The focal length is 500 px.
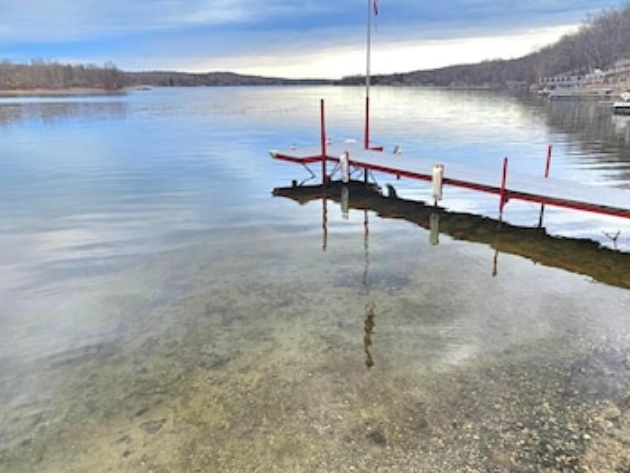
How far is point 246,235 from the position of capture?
10985mm

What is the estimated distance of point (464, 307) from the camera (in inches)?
277

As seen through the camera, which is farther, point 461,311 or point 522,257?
point 522,257

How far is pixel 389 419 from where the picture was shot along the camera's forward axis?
15.0 feet

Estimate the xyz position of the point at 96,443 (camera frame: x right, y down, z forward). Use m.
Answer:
(-1.91, 1.82, 4.43)

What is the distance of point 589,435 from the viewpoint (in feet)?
13.6

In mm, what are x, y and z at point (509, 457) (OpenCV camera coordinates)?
(1595, 1804, 3961)

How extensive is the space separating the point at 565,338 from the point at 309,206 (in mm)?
8613

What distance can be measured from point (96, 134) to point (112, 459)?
1199 inches

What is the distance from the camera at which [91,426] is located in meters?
4.66

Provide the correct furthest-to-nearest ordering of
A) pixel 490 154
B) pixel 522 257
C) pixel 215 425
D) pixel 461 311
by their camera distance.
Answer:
pixel 490 154 → pixel 522 257 → pixel 461 311 → pixel 215 425

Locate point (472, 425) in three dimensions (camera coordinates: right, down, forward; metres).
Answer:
(1.43, 1.71, 4.41)

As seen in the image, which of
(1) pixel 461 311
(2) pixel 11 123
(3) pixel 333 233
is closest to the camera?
(1) pixel 461 311

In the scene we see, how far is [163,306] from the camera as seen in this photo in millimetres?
7362

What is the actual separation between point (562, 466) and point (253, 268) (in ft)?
20.1

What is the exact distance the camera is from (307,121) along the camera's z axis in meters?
42.5

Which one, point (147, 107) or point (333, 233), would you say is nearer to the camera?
point (333, 233)

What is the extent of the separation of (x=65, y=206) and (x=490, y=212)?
36.9ft

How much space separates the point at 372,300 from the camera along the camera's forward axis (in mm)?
7430

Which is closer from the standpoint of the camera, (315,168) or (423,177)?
(423,177)

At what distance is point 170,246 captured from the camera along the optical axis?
10.3 m

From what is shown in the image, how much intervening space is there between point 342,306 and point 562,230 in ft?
21.3

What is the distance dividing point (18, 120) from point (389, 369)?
46301 millimetres
